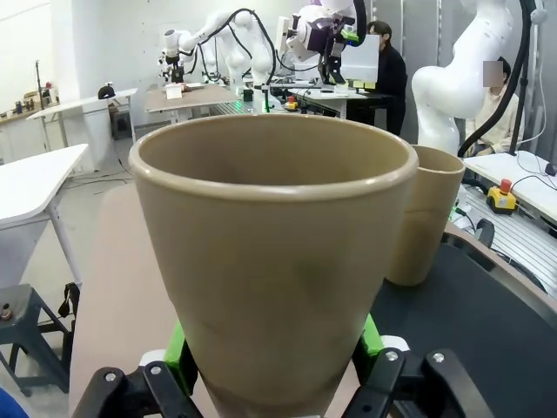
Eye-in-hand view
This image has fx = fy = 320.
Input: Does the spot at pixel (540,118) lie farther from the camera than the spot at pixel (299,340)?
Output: Yes.
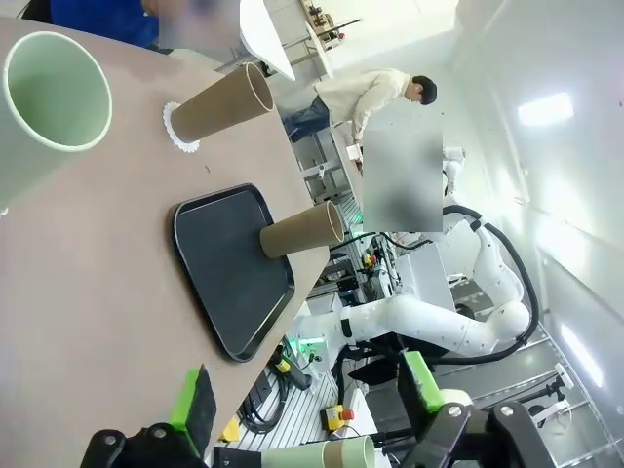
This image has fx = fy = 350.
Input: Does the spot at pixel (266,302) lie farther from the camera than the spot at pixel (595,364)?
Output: No.
